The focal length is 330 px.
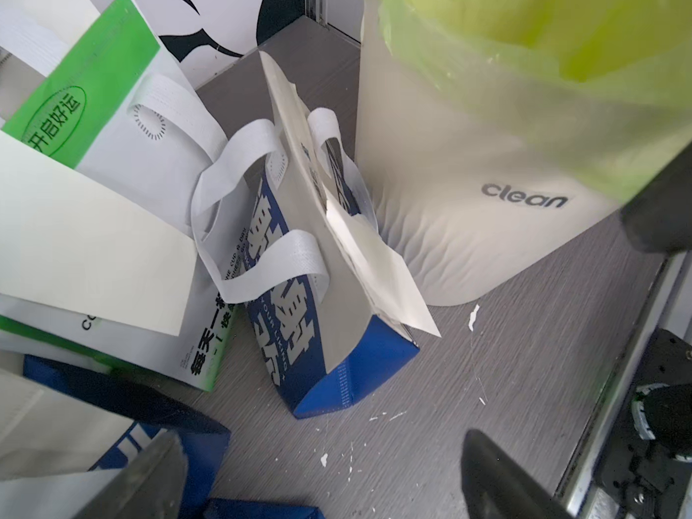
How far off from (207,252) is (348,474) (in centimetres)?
25.1

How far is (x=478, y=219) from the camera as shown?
9.84 inches

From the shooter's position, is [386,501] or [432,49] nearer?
[432,49]

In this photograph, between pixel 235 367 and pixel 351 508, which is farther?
pixel 235 367

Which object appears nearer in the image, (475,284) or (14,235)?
(14,235)

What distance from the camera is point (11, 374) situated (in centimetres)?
13.0

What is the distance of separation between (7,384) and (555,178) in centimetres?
28.8

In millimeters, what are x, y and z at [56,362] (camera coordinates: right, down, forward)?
(-187, 62, 196)

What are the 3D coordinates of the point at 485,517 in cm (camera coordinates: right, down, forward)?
(3.4, 6.0, 8.5)

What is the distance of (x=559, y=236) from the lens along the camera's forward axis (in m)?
0.259

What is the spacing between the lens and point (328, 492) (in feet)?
1.075

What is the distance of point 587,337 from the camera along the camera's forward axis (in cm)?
43.0

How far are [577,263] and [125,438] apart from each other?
533 mm

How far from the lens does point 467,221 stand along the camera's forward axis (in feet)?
0.836

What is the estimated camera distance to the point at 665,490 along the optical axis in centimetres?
35.5

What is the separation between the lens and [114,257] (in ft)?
0.626

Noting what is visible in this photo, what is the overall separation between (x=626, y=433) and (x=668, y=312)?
169 millimetres

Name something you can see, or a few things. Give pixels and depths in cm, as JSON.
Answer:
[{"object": "green-and-white bag", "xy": [98, 69], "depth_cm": 18.4}]
